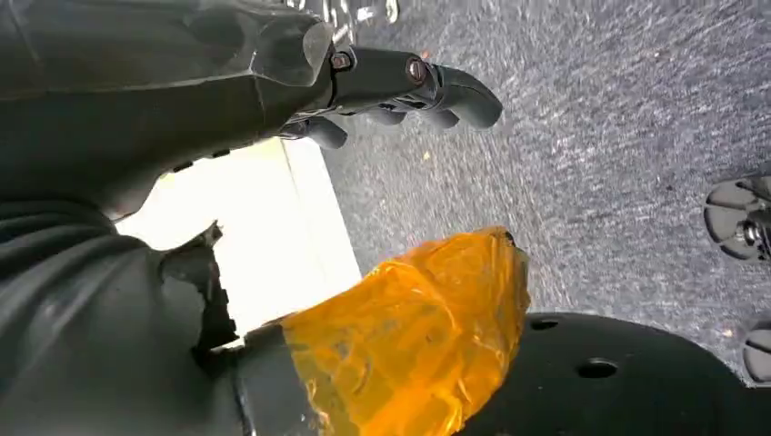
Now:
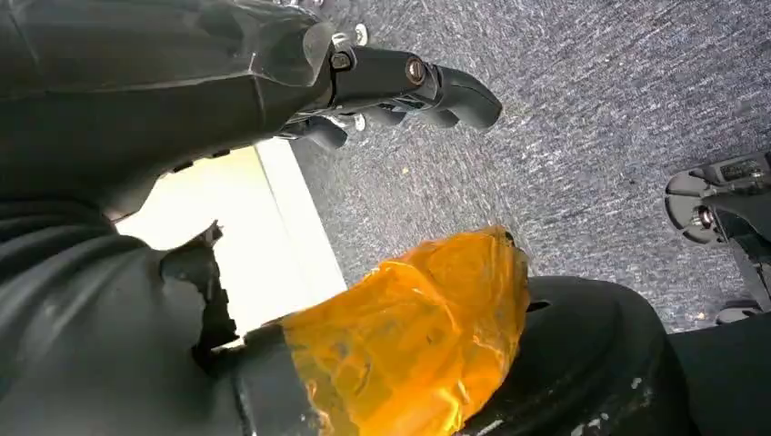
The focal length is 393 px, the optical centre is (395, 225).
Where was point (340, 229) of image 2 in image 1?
[356, 209]
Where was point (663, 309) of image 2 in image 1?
[687, 322]
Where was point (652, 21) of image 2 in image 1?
[714, 13]
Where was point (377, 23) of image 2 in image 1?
out of view
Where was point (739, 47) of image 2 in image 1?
out of view
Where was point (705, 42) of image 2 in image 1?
out of view
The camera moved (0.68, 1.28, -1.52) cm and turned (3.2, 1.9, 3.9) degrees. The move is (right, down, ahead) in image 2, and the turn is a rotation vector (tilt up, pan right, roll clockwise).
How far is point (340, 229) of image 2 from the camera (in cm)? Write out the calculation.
Match in image 1: (356, 209)
Lens distortion: small
Corrected for the turn = (356, 209) rotated by (-3.2, -1.9, -3.9) degrees = (343, 234)
Parallax in y = 234 - 229 = 5 px, too small to triangulate
Depth by eye ≈ 90.5 cm
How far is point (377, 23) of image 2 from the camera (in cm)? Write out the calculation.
Match in image 1: out of view, so can't triangulate
Depth by eye ≈ 63.3 cm
